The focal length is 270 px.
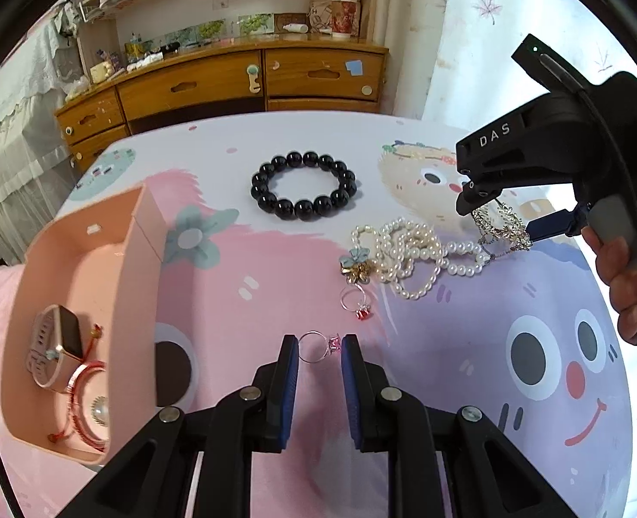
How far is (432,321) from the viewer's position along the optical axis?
0.514 feet

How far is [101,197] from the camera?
0.23 m

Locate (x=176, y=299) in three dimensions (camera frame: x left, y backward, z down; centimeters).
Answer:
(9.5, -15.8, 2.6)

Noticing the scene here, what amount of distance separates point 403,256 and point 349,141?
17.2cm

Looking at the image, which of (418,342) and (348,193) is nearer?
(418,342)

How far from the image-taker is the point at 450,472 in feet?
0.16

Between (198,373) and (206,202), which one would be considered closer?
(198,373)

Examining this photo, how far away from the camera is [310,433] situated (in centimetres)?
11.5

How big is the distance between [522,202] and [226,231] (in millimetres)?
329

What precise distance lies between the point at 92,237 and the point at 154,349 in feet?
0.42

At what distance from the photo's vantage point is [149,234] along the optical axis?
0.520 ft

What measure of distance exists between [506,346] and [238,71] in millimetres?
832

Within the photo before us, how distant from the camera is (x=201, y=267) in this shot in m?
0.17

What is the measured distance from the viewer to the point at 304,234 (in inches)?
7.68

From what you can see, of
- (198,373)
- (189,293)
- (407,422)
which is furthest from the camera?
(189,293)

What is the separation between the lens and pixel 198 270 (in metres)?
0.17

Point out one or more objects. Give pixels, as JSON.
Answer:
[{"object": "pink box", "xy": [80, 312]}, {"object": "thin ring", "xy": [316, 349]}, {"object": "watch", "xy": [56, 344]}]

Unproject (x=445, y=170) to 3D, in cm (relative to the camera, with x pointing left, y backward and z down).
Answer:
(-14.5, -26.7, -10.3)
